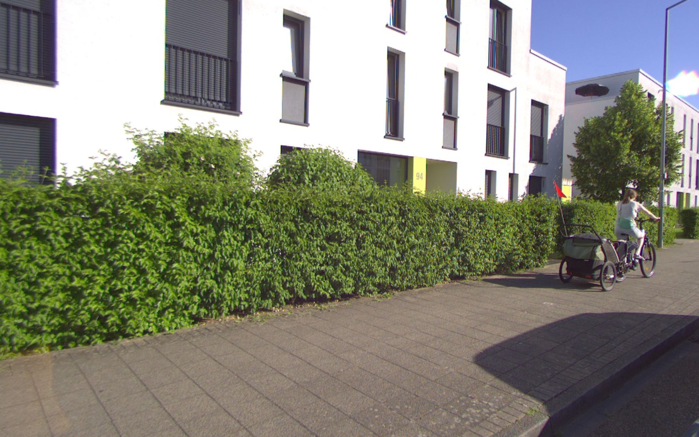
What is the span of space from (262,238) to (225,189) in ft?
2.31

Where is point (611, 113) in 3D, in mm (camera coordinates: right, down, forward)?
(10647, -4084, 16832)

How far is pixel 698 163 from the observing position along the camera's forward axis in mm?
32649

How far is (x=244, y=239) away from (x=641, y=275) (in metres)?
8.00

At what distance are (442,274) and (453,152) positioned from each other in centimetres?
660

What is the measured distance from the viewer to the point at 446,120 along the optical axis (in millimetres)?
12879

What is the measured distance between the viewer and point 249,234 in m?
5.02

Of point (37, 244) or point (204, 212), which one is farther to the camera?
point (204, 212)

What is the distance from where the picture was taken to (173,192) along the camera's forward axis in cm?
440

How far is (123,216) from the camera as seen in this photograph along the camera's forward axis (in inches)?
163

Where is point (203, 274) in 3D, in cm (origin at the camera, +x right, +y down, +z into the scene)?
(-158, 58, 470)

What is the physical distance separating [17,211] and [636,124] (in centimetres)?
1919

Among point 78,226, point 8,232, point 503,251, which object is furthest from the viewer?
point 503,251

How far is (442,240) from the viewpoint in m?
7.33

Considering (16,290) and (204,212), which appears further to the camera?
(204,212)

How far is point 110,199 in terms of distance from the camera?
4.01 metres

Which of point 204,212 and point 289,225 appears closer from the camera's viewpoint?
point 204,212

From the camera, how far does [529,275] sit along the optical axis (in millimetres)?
8013

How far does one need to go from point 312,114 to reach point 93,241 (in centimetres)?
641

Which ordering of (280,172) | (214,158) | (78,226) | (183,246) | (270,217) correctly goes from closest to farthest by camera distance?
(78,226) < (183,246) < (270,217) < (214,158) < (280,172)

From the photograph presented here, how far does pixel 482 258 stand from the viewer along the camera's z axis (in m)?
7.92

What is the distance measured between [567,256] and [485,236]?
1475 mm

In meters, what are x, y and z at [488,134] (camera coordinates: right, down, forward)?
(4.82, -2.81, 14.54)
